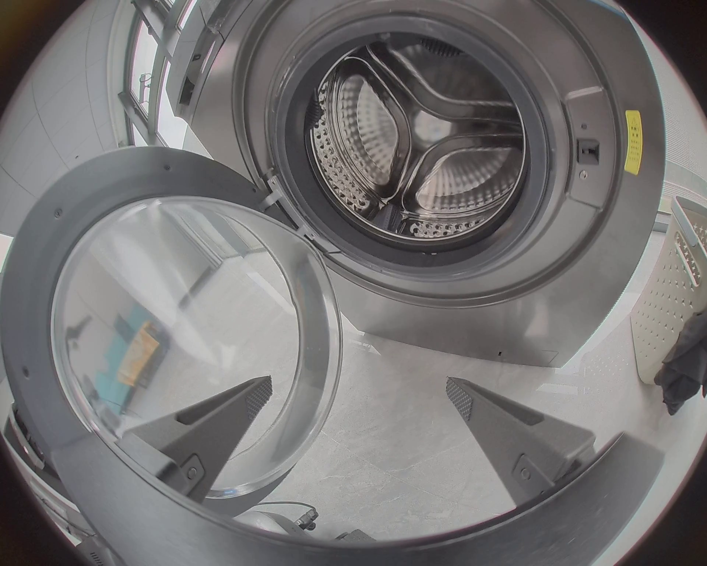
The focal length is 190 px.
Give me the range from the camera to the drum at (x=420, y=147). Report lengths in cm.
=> around 36.0 cm
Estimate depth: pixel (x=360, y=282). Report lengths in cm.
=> around 37.9 cm
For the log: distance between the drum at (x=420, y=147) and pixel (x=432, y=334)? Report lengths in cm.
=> around 42.3 cm
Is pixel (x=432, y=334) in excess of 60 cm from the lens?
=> no
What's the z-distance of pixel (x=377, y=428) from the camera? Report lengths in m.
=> around 0.415 m
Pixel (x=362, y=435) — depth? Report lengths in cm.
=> around 41.8 cm
